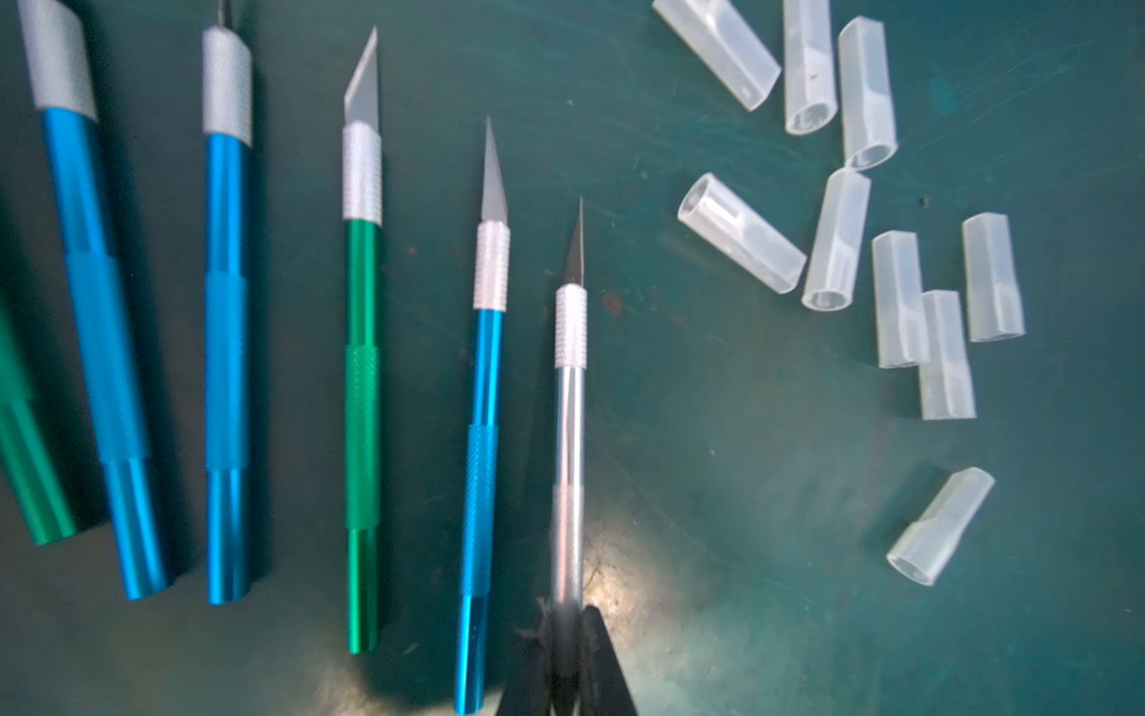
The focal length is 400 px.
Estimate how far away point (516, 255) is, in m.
0.10
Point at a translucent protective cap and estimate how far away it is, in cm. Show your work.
Location: (713, 212)
Edge pixels: (688, 190), (797, 283)
Span in the image = sqrt((797 - 688)^2 + (283 - 190)^2) = 143 px
Physical span: about 4.1 cm
Depth = focal length * physical span / span in the image = 400 * 4.1 / 143 = 11.5 cm
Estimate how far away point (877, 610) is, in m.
0.13
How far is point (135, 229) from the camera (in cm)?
8.6
